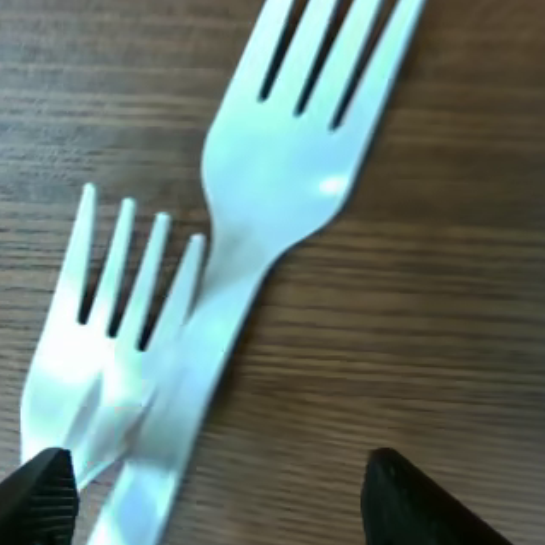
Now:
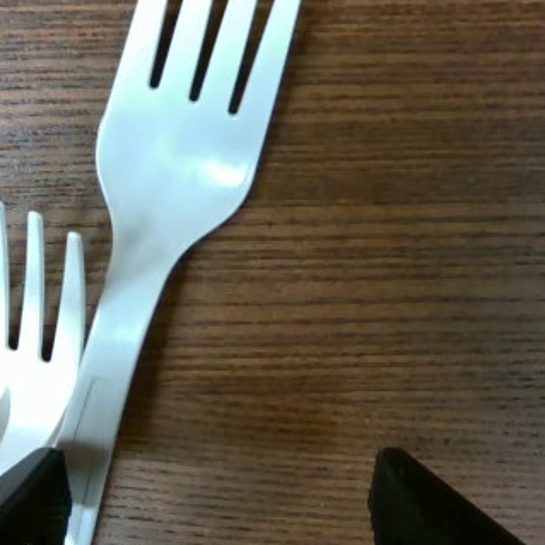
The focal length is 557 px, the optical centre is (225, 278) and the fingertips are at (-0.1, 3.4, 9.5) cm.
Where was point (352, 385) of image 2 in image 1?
[421, 394]
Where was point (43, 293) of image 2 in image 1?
[153, 287]
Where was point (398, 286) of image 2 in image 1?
[471, 304]
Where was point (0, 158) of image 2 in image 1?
[111, 155]
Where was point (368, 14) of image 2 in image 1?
[467, 48]
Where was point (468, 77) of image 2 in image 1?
out of view
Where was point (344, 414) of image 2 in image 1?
[410, 422]
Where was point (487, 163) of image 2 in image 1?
out of view
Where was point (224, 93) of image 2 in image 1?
[327, 111]
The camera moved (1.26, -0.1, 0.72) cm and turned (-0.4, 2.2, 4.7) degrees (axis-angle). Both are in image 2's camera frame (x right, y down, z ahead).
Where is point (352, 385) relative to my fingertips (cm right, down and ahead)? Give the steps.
Same point in image 1: (421, 394)
Lens distortion: small
Corrected for the turn = (421, 394) rotated by (0.4, -2.2, -4.7) degrees = (406, 373)
Disparity in x = 406 - 352 = 54 px
Pixels from centre = 406 - 225 = 181 px
Depth = (focal length × move right - pixels from centre × move ahead) / disparity = (557 × 1.26 - 181 × 0.72) / 54 = (701.82 - 130.32) / 54 = 571.5 / 54 = 10.6 cm
Right of the camera = (x - centre x) × depth / focal length = (352 - 225) × 10.6 / 557 = 2.4 cm
Down from the camera = (y - centre y) × depth / focal length = (385 - 278) × 10.6 / 557 = 2.0 cm
From the fingertips = (right, down, depth) - fingertips = (2.4, 2.0, 10.6) - (-0.1, 3.4, 9.5) = (2.5, -1.4, 1.1) cm
Between the fingers? no
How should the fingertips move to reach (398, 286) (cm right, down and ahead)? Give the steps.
Same point in image 1: (471, 304)
Lens distortion: small
Corrected for the turn = (471, 304) rotated by (0.4, -2.2, -4.7) degrees = (447, 281)
Disparity in x = 447 - 398 = 49 px
Pixels from centre = 447 - 225 = 222 px
Depth = (focal length × move right - pixels from centre × move ahead) / disparity = (557 × 1.26 - 222 × 0.72) / 49 = (701.82 - 159.84) / 49 = 541.98 / 49 = 11.1 cm
Right of the camera = (x - centre x) × depth / focal length = (398 - 225) × 11.1 / 557 = 3.4 cm
Down from the camera = (y - centre y) × depth / focal length = (286 - 278) × 11.1 / 557 = 0.2 cm
From the fingertips = (right, down, depth) - fingertips = (3.4, 0.2, 11.1) - (-0.1, 3.4, 9.5) = (3.5, -3.2, 1.6) cm
Between the fingers? no
